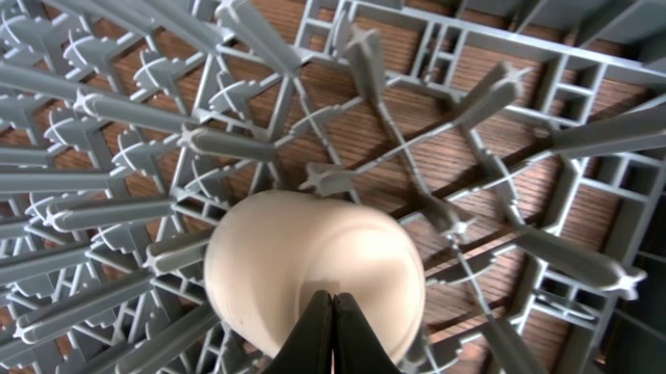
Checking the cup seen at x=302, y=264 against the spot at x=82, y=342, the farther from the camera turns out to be the spot at x=82, y=342.
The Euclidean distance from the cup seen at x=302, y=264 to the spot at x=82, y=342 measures twenty-two centimetres.
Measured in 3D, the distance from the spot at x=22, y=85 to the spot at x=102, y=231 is nine centimetres.
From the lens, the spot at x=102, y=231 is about twenty-one centimetres away.
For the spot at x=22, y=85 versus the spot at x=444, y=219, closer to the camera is the spot at x=444, y=219.
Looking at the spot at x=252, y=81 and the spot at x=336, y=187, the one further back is the spot at x=252, y=81.
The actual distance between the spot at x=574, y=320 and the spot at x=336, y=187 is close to fifteen centimetres.
